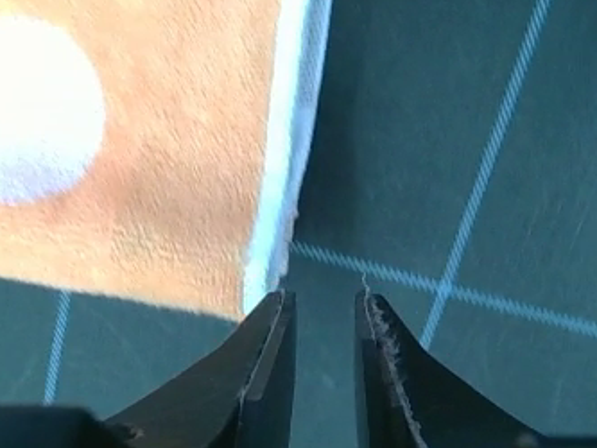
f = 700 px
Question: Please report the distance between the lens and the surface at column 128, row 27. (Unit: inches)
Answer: 6.5 in

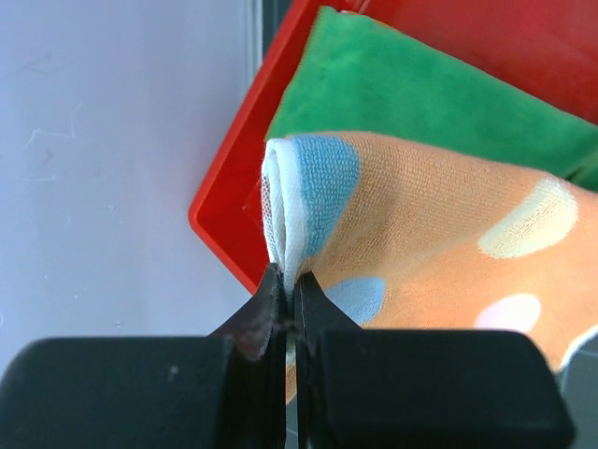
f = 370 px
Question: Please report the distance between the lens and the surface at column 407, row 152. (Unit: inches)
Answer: 5.8 in

